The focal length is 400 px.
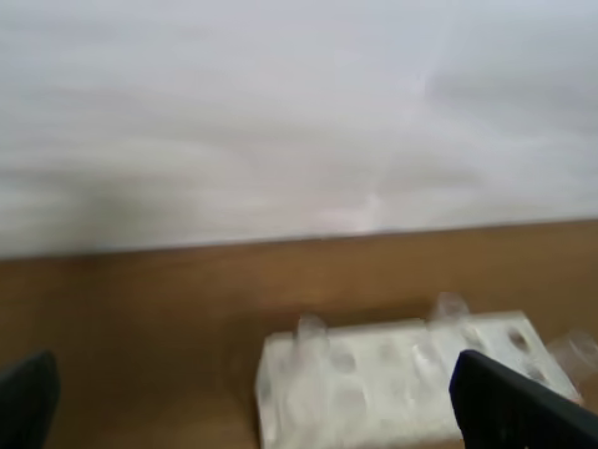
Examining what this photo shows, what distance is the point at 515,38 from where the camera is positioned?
284mm

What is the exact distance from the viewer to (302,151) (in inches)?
12.61

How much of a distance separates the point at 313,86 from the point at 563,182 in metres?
0.299

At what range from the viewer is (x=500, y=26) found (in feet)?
0.904

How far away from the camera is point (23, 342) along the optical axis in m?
0.300

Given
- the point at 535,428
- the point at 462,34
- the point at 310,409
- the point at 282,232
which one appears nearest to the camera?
the point at 535,428

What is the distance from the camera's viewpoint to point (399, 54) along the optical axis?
0.898 ft

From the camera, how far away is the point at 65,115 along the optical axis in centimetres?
25.0

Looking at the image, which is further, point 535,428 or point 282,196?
point 282,196

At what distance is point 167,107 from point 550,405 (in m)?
0.256

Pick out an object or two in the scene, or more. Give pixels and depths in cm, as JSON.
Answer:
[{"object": "tube", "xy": [447, 309], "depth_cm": 38.8}]

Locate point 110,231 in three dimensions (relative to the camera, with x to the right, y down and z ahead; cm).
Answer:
(-17.1, 0.6, 34.7)

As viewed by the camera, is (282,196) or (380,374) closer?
(380,374)

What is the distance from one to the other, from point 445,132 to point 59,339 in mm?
355

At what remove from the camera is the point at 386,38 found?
0.263 meters

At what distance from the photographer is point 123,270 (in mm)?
356

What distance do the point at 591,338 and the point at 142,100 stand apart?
1.419 ft

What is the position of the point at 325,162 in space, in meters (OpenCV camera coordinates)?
(0.021, -0.051, 0.336)
